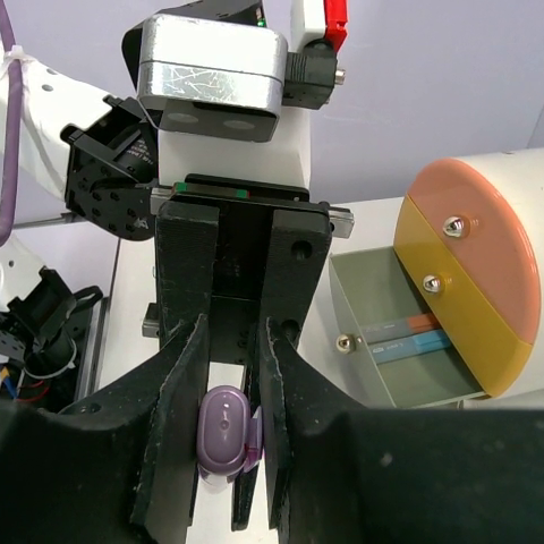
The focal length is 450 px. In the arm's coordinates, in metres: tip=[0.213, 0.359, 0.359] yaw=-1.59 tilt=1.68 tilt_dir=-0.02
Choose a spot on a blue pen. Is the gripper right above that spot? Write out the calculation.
Blue pen: at (432, 340)
Spot straight below the gripper: below the picture
Offset right in the picture ≈ 0.197 m
Offset up in the picture ≈ 0.223 m
Picture right, in the arm's axes = (cos(yaw), sin(yaw)) = (cos(-1.59), sin(-1.59)) = (-0.019, -1.000)
Picture up, in the arm's axes = (-sin(yaw), cos(yaw)) = (1.000, -0.019)
Move = offset right × picture right + offset up × picture up = 0.197 × (-0.019, -1.000) + 0.223 × (1.000, -0.019) = (0.219, -0.201) m
New position = tip + move = (0.213, 0.359) + (0.219, -0.201) = (0.432, 0.158) m
Length of the move = √(0.219² + (-0.201)²) = 0.297 m
Lined up (within 0.02 m)? 0.297 ≥ 0.02, so no
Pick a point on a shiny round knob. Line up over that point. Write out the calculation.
Shiny round knob: at (432, 283)
Spot straight below the gripper: below the picture
Offset right in the picture ≈ 0.180 m
Offset up in the picture ≈ 0.230 m
Picture right, in the arm's axes = (cos(yaw), sin(yaw)) = (cos(-1.59), sin(-1.59)) = (-0.019, -1.000)
Picture up, in the arm's axes = (-sin(yaw), cos(yaw)) = (1.000, -0.019)
Move = offset right × picture right + offset up × picture up = 0.180 × (-0.019, -1.000) + 0.230 × (1.000, -0.019) = (0.227, -0.184) m
New position = tip + move = (0.213, 0.359) + (0.227, -0.184) = (0.440, 0.175) m
Length of the move = √(0.227² + (-0.184)²) = 0.292 m
Lined up before moving (within 0.02 m)? 0.292 ≥ 0.02, so no
